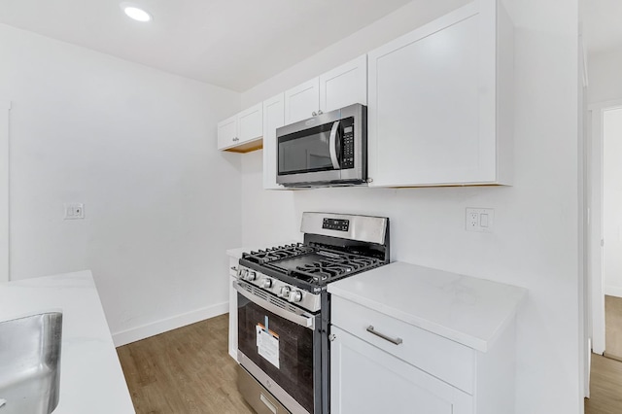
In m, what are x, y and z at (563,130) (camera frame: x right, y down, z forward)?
(1.09, -0.33, 1.26)

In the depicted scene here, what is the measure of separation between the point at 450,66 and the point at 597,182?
7.40ft

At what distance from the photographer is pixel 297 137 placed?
6.44ft

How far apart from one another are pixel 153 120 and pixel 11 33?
104cm

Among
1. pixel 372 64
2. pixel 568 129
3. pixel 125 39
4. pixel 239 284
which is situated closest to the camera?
pixel 568 129

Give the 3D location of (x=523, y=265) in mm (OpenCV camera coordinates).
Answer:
(988, 273, 1361)

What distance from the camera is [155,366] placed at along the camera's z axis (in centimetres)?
231

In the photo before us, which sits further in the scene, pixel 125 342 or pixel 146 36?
pixel 125 342

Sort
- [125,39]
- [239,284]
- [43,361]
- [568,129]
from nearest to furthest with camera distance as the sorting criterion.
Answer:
[43,361] < [568,129] < [239,284] < [125,39]

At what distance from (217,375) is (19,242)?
1775mm

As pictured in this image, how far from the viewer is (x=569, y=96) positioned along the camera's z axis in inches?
49.1

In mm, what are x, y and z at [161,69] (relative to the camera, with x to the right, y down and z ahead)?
(-1430, -1319, 2807)

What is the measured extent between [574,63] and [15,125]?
3.42 meters

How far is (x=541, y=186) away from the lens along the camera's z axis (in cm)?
131

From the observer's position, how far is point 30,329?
3.48ft

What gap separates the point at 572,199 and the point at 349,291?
102cm

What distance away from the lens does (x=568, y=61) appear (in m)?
1.25

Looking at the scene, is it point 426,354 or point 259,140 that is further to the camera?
point 259,140

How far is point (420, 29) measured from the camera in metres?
1.37

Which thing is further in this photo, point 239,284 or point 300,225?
point 300,225

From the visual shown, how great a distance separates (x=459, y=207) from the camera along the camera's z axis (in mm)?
1573

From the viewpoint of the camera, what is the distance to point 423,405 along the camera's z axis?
41.0 inches

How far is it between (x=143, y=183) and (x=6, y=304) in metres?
1.69
